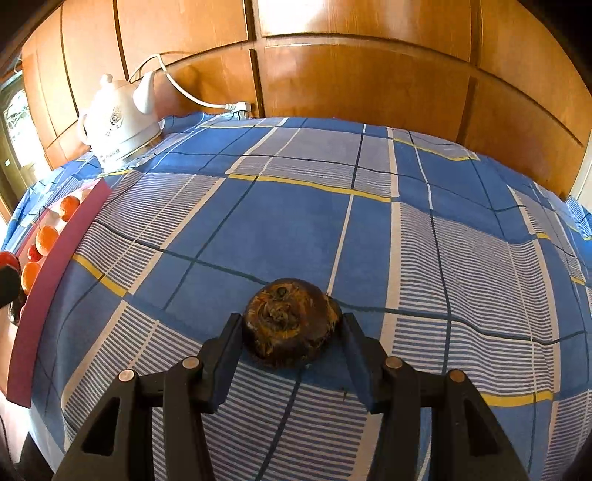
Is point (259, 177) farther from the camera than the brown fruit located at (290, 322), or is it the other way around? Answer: Point (259, 177).
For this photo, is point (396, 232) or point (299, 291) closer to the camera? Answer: Point (299, 291).
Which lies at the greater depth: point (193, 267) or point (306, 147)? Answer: Point (306, 147).
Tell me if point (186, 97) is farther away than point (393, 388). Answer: Yes.
